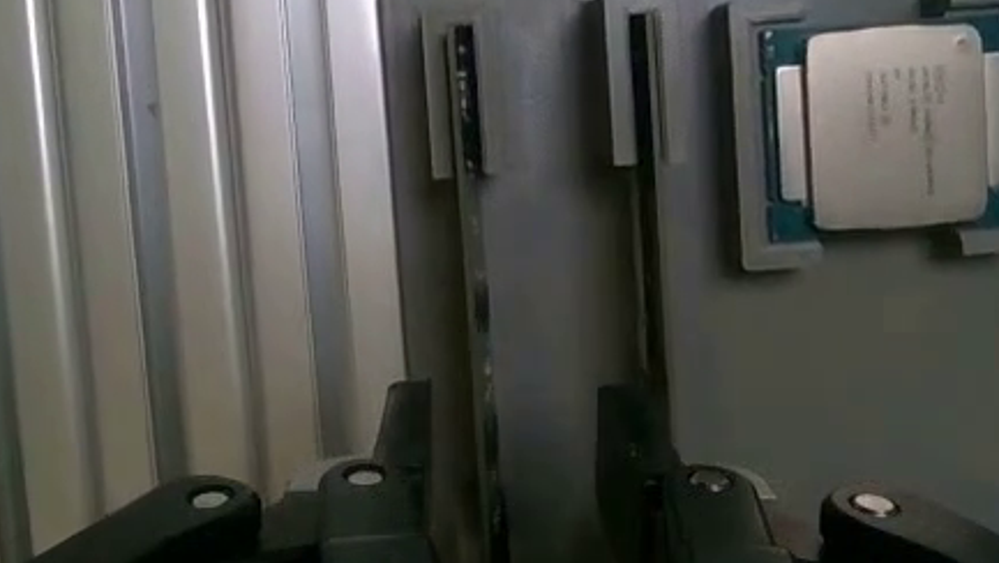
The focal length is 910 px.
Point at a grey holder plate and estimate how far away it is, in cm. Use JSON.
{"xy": [903, 377], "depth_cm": 20.5}
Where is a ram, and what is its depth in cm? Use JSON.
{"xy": [483, 284], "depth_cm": 20.3}
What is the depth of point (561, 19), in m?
0.202
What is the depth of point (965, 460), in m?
0.206
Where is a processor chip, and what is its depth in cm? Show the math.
Position in the image: (891, 128)
Opposite edges: (892, 27), (897, 230)
Size in pixels = √((897 - 892)² + (230 - 27)²) = 203 px
Real size ≈ 4.2 cm
Distance = focal length · real size / size in pixels = 910 · 4.2 / 203 = 18.8 cm
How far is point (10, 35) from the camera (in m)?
0.210
